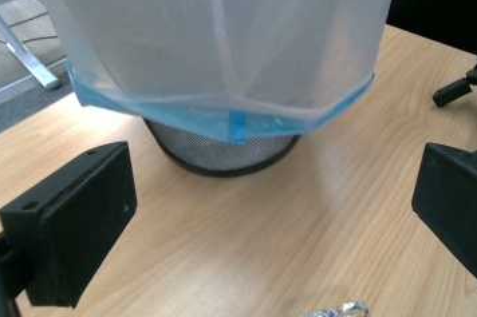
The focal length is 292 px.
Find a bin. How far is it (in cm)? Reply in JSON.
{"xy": [228, 56], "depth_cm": 16.1}
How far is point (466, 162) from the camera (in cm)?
7.8
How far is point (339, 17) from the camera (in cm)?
14.6
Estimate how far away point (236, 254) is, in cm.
26.6
